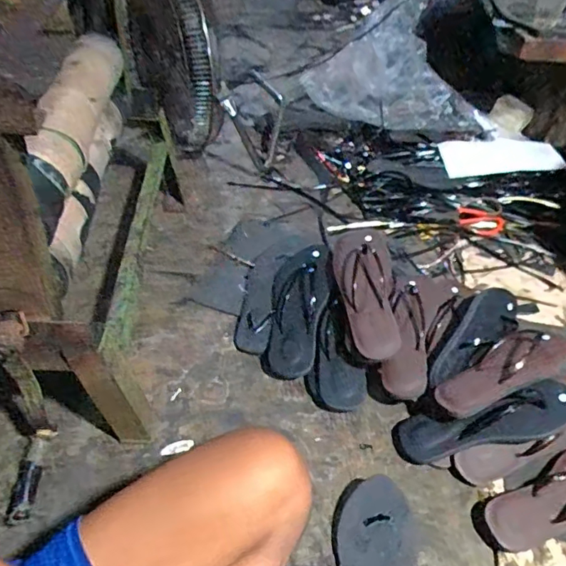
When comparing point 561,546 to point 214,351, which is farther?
point 214,351

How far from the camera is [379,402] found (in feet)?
2.552

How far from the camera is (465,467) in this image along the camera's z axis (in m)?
0.703

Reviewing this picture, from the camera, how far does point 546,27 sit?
104.5cm

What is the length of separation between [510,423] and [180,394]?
1.616ft

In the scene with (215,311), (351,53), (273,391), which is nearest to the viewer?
(273,391)

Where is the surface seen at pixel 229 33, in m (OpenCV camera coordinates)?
(-0.217, -1.014, 2.117)

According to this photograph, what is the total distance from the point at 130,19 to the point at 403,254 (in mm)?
726

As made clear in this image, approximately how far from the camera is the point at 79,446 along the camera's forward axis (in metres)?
0.725

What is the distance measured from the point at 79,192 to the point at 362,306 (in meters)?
0.445

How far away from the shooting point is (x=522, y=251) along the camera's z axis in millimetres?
1068

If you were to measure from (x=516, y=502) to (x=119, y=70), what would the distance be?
0.914 meters

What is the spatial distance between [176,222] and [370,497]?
2.444 ft

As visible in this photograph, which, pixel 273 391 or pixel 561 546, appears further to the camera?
pixel 273 391

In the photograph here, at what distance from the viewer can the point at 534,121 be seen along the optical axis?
1357mm

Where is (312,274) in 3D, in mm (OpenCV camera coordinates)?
(52, -14, 879)

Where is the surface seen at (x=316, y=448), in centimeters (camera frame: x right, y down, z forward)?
(4.9, 24.5, 73.0)

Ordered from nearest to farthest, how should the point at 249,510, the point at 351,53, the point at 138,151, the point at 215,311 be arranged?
the point at 249,510, the point at 215,311, the point at 138,151, the point at 351,53

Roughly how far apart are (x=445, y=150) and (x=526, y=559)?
95.5cm

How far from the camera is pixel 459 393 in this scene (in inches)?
28.30

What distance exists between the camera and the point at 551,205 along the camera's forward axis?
3.855 feet

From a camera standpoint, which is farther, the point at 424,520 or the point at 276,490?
the point at 424,520

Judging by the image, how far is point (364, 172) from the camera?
1.244m
